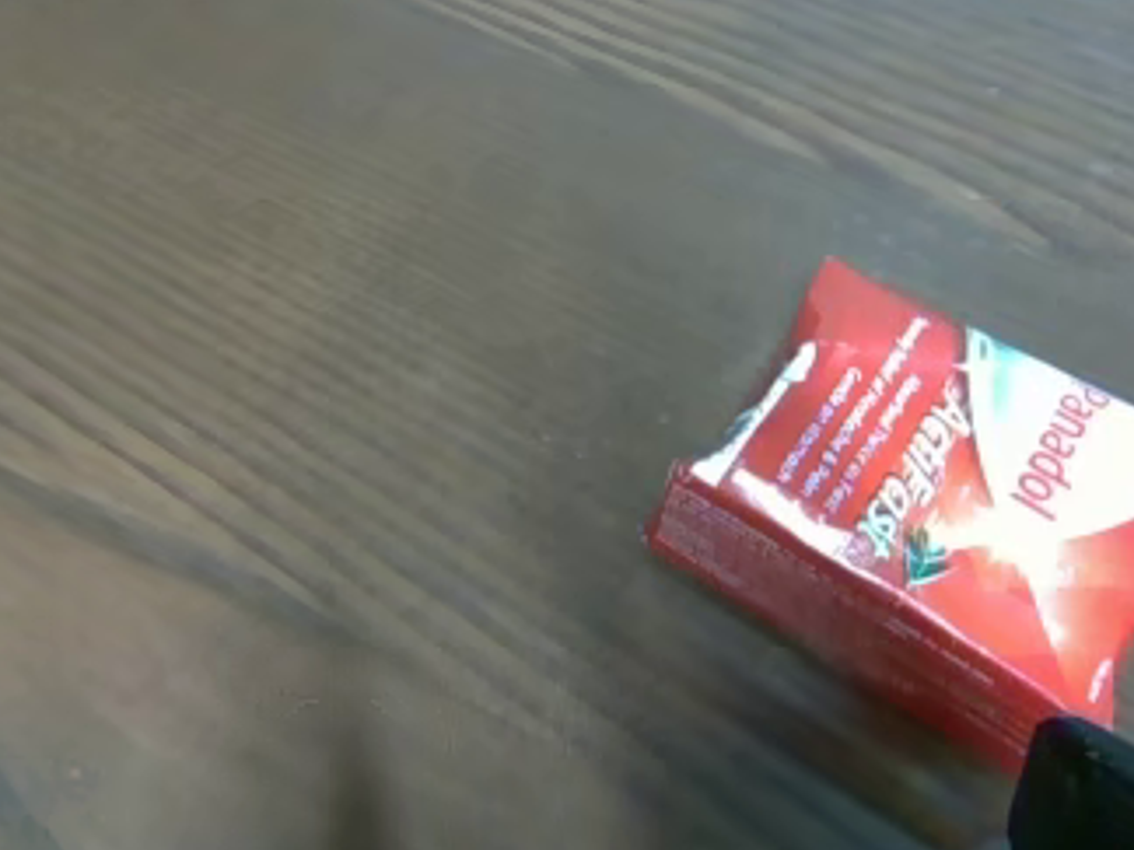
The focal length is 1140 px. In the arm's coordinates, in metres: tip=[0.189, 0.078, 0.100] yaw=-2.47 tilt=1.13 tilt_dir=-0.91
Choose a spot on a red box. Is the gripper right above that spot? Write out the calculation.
Red box: pixel (936, 508)
Where the gripper would land: below the image
Gap right in the image ≈ 0.090 m
Gap up in the image ≈ 0.076 m
Image right, in the arm's axes = (cos(yaw), sin(yaw)) = (cos(-2.47), sin(-2.47)) = (-0.783, -0.622)
Image up, in the arm's axes = (-sin(yaw), cos(yaw)) = (0.622, -0.783)
Move = gap right × image right + gap up × image up = 0.090 × (-0.783, -0.622) + 0.076 × (0.622, -0.783) = (-0.023, -0.115) m
New position = tip + move = (0.189, 0.078) + (-0.023, -0.115) = (0.166, -0.037) m
Distance to move = √((-0.023)² + (-0.115)²) = 0.117 m
Lined up (within 0.02 m)? 0.117 ≥ 0.02, so no
